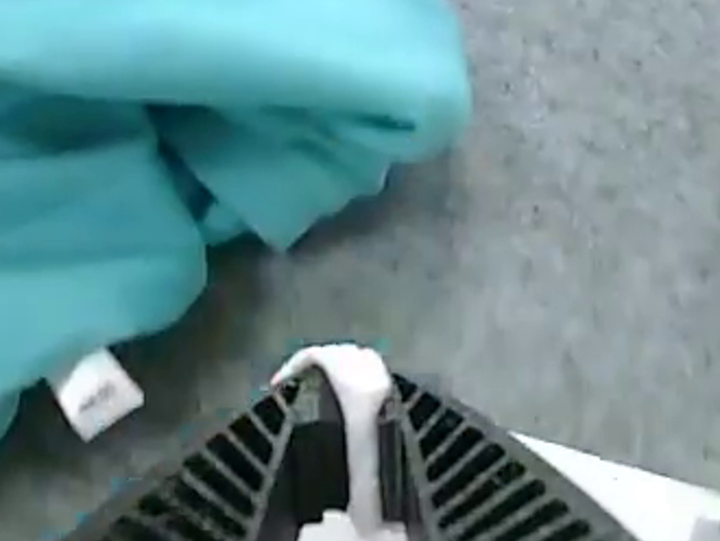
<question>Compute the depth of the crumpled teal shirt at pixel (x=57, y=127) in camera coordinates. Answer in mm. Roughly is fine. Return JSON.</question>
<answer>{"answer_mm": 218}</answer>
<question>dist the crumpled teal shirt at pixel (x=57, y=127) to point (x=705, y=470) (mm)? Roughly is fine. Return JSON.</question>
<answer>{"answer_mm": 168}</answer>
<question>For the log: distance between point (x=697, y=376) and point (x=520, y=374) (mm)? Roughly is fine. Return JSON.</question>
<answer>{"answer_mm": 45}</answer>
